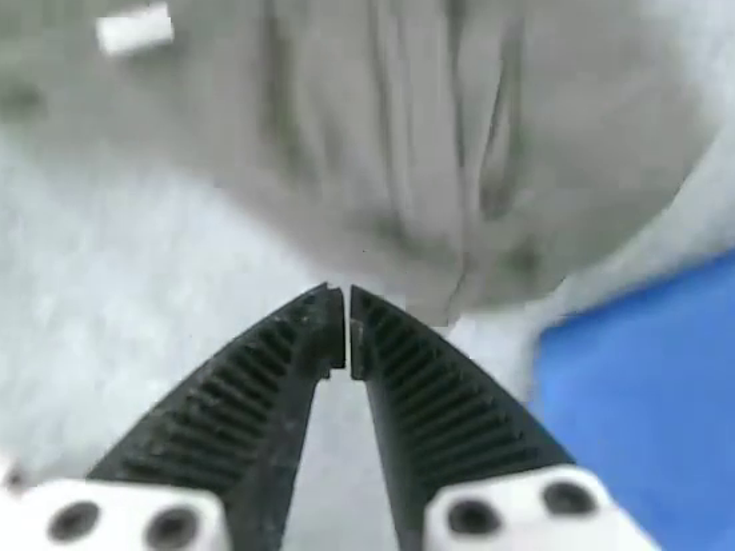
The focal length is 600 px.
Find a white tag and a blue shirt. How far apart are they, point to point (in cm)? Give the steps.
White tag: pixel (134, 27), depth ≈ 17.6 cm
Blue shirt: pixel (678, 351), depth ≈ 19.9 cm
Offset in the image plane ≈ 19.5 cm
Depth offset = 19.9 - 17.6 = 2.3 cm
Straight-line distance = sqrt(offset in the image plane^2 + depth offset^2) = sqrt(19.5^2 + 2.3^2) = 19.6 cm
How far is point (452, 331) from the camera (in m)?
0.219
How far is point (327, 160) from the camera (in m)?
0.191
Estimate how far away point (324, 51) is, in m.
0.179
